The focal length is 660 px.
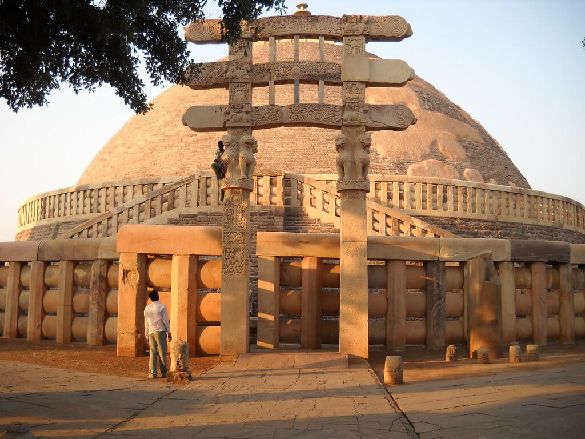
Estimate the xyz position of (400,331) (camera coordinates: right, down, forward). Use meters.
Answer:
(1.59, 1.66, 9.73)

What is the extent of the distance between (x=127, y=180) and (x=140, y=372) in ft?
43.6

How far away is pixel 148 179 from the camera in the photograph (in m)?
20.1

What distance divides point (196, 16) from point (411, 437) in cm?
566

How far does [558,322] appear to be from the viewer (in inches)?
429

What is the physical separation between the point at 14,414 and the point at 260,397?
2210mm

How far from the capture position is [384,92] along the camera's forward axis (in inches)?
1153

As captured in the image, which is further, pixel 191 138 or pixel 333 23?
pixel 191 138

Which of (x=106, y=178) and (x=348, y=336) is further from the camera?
(x=106, y=178)

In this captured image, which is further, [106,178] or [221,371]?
[106,178]

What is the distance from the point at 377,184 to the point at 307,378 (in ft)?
39.4

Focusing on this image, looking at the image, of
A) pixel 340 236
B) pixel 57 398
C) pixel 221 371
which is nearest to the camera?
pixel 57 398

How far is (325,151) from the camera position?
25.6 metres

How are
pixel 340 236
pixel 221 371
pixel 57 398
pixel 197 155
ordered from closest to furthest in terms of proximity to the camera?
pixel 57 398 < pixel 221 371 < pixel 340 236 < pixel 197 155

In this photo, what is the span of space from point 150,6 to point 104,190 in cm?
1426

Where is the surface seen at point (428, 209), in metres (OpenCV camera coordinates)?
(3.95, -0.29, 19.16)

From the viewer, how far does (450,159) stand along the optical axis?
26.7m

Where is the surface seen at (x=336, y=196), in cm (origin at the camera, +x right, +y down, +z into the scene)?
(102, -52, 1513)

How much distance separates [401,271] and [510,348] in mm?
1897

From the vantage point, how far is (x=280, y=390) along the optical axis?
675cm

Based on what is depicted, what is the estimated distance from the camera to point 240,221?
918 centimetres

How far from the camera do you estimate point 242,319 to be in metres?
9.00

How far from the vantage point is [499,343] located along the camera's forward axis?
9156mm
